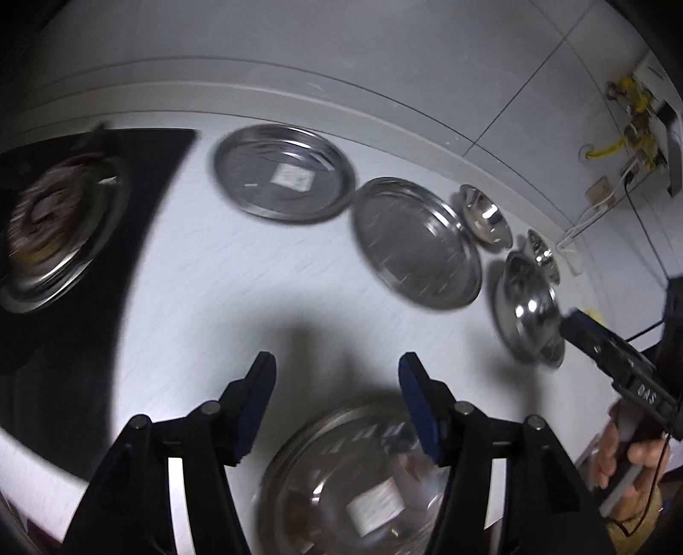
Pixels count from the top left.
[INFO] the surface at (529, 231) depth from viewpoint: 42.3 centimetres
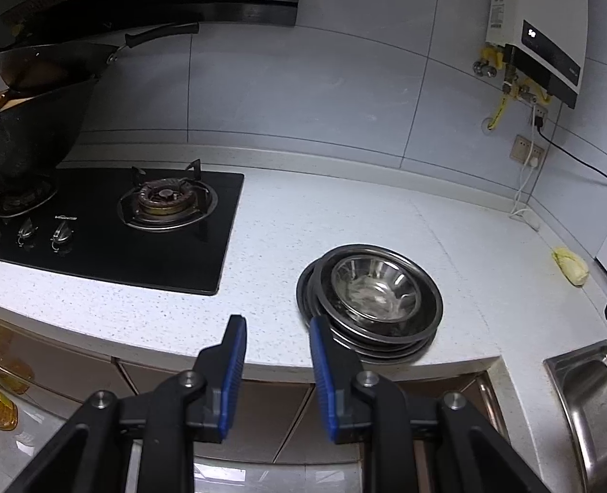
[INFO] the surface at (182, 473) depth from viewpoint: 4.3 centimetres
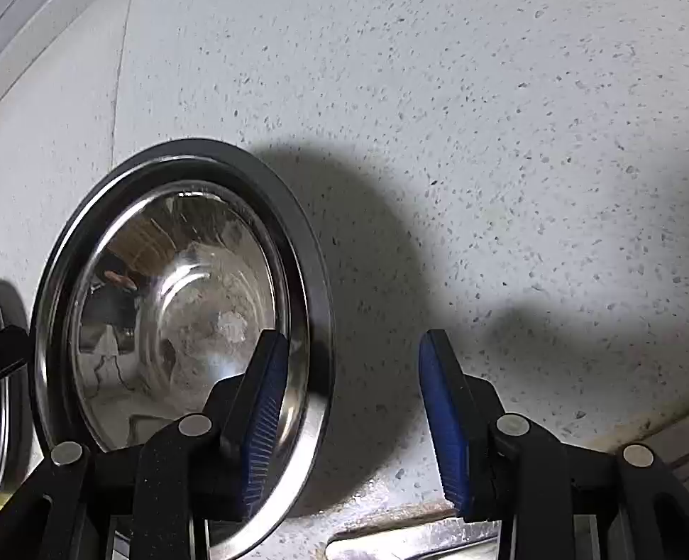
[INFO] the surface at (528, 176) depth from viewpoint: 16.1 centimetres
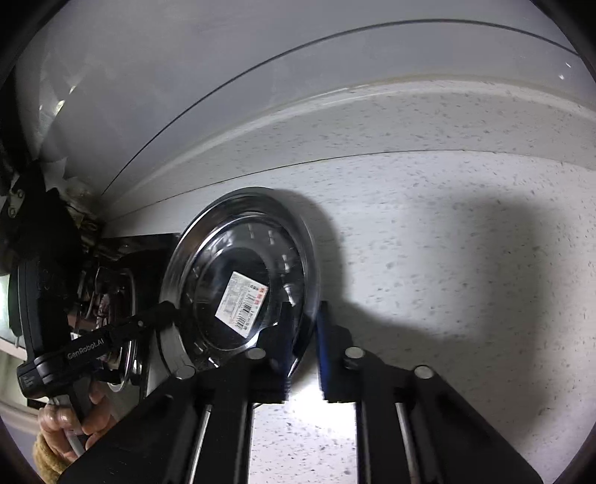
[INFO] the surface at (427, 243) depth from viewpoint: 11.4 centimetres
